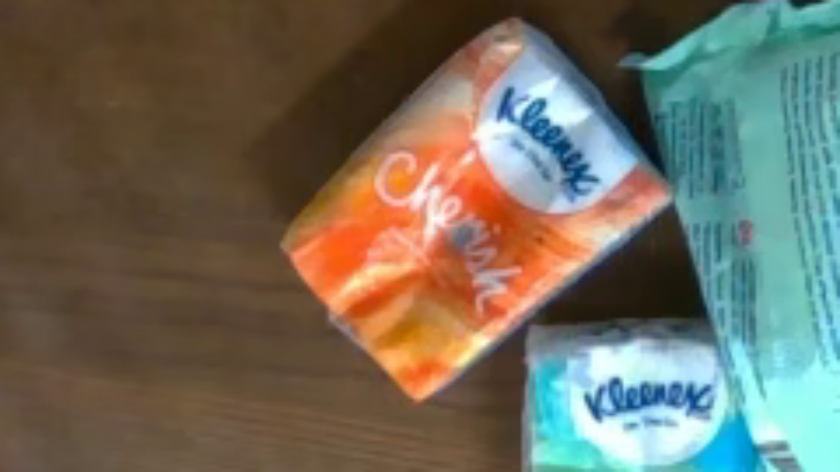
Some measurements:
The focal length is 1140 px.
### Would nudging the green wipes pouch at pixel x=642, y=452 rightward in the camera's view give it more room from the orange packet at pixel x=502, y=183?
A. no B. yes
B.

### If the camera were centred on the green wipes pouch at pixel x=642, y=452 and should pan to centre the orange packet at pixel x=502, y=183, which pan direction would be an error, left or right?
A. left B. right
B.

